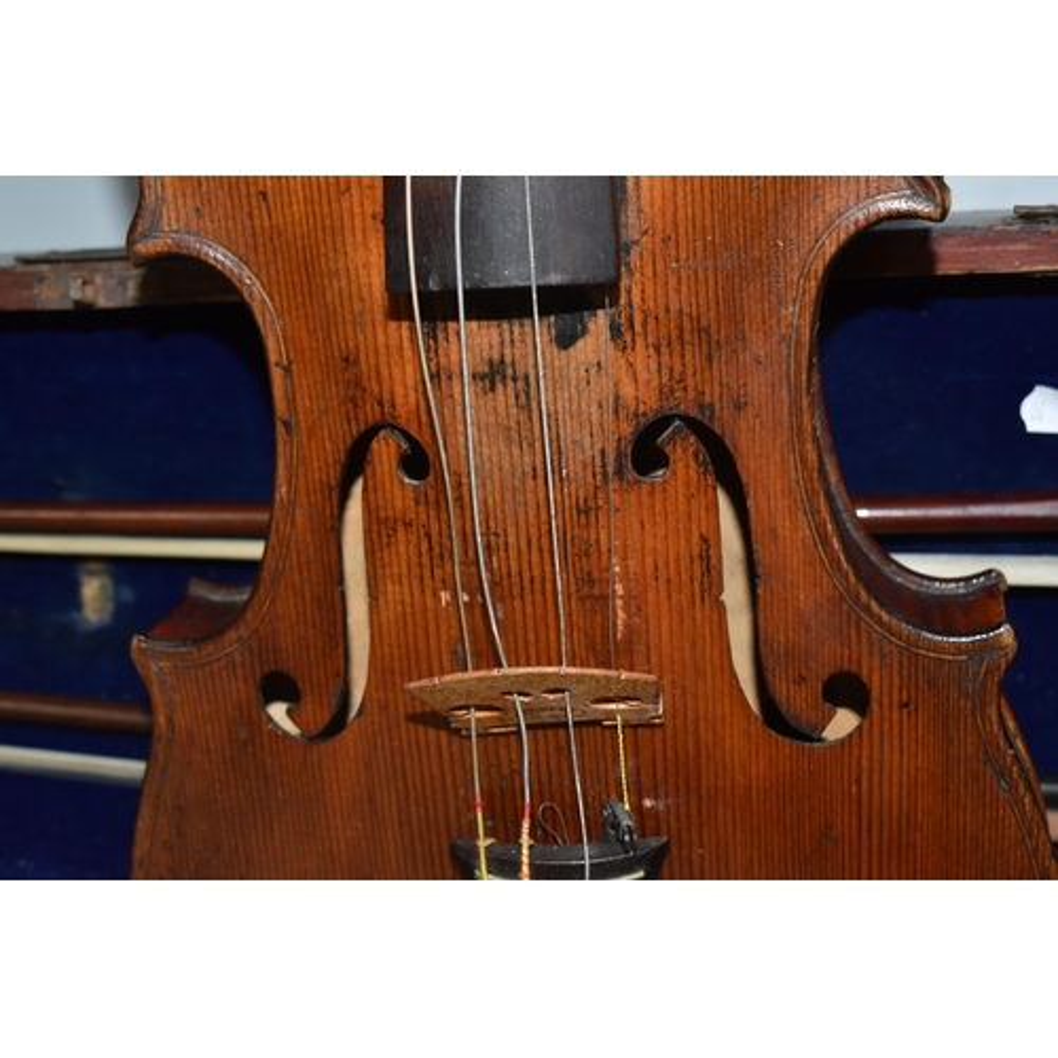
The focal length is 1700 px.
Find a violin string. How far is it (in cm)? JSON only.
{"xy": [551, 513], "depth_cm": 34.3}
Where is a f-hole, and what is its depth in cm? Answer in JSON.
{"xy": [741, 585], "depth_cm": 36.1}
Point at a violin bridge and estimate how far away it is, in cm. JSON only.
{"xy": [540, 697], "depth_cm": 34.2}
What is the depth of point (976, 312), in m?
0.420
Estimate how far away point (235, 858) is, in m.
0.375
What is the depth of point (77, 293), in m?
0.442
